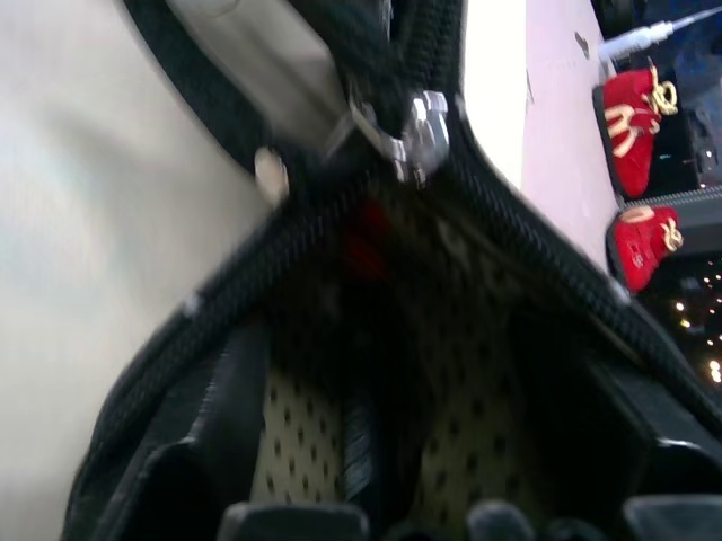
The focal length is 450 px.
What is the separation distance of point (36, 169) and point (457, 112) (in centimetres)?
9.6

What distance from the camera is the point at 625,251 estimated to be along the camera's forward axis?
513 millimetres

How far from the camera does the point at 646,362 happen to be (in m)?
0.07

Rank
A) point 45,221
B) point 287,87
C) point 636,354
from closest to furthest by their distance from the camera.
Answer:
1. point 636,354
2. point 45,221
3. point 287,87

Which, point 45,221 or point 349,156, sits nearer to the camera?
point 349,156

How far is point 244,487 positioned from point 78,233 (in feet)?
0.25

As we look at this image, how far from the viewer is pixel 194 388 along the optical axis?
63 millimetres

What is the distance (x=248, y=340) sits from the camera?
0.07 m

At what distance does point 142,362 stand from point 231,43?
123mm

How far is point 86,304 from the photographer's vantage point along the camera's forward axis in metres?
0.11

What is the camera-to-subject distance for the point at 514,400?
0.09 metres

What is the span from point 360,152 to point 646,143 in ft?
2.23

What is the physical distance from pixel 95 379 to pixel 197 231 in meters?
0.05

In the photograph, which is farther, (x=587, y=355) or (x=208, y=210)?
(x=208, y=210)

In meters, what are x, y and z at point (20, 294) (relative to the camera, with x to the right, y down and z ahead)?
(-0.074, 0.005, 0.097)

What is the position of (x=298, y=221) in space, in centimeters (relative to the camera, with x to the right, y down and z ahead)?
(-0.9, -0.8, 7.3)

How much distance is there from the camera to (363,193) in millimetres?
76

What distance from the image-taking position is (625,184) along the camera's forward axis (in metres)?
0.59

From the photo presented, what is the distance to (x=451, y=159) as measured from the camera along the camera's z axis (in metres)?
0.07

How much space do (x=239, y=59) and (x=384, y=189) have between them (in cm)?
10.5

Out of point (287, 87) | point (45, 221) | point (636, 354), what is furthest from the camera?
point (287, 87)

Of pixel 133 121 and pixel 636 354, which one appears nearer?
pixel 636 354

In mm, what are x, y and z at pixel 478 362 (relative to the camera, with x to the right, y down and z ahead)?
(26, 20, 94)
